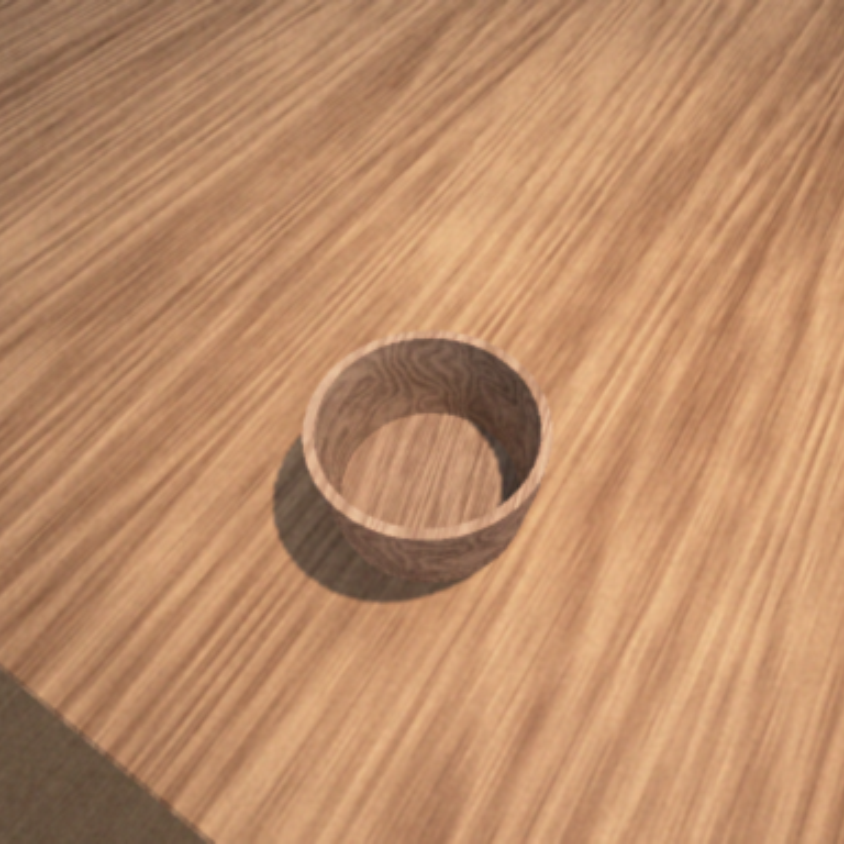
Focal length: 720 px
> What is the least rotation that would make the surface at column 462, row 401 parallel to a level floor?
83°
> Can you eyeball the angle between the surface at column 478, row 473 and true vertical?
90°
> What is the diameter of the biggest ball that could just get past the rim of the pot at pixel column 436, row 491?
94 millimeters
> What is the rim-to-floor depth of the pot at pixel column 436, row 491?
52 millimeters
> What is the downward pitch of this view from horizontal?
56°
